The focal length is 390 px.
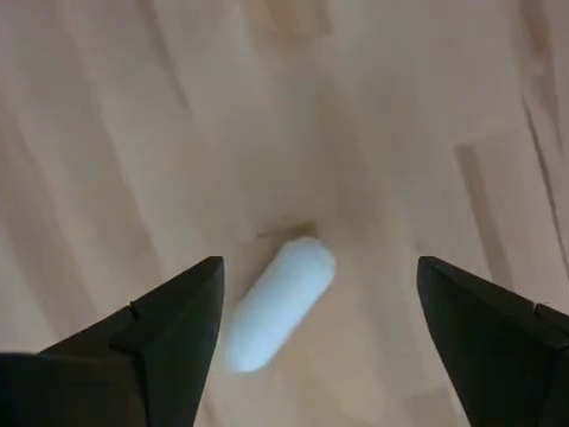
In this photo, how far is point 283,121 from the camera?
0.700ft

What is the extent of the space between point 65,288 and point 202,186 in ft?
0.33

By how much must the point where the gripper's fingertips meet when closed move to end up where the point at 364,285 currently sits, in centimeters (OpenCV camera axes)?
(3.4, 2.4, 11.8)

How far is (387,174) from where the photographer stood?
218 mm

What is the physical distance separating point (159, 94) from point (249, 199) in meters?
0.07

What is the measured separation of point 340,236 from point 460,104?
100 millimetres

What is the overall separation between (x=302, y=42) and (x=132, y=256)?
0.503 ft

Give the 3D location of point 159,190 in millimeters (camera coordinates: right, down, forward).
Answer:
(-70, -13, 218)

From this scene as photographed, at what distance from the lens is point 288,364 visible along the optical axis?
0.769 feet

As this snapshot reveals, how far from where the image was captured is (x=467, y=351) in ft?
0.27

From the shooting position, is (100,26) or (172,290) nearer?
(172,290)

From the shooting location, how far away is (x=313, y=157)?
0.709ft

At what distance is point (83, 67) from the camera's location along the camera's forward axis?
0.21 m

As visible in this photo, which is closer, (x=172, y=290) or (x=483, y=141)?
(x=172, y=290)

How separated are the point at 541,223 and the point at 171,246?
0.22 metres

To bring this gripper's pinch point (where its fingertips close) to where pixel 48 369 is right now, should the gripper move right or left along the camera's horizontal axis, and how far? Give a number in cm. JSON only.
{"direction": "left", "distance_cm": 3.7}

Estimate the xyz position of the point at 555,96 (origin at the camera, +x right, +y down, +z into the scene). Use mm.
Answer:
(153, -66, 212)

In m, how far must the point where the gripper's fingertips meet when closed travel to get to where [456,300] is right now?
0.04

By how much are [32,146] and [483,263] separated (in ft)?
0.87

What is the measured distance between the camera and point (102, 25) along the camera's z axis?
8.11 inches

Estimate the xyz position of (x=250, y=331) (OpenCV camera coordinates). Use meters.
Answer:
(-0.017, 0.061, 0.200)

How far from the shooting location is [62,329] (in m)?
0.23

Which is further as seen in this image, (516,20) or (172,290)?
(516,20)

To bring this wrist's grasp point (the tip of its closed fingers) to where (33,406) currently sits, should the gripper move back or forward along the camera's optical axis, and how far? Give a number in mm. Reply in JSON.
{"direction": "back", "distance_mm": 72}

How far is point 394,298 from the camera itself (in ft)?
0.75
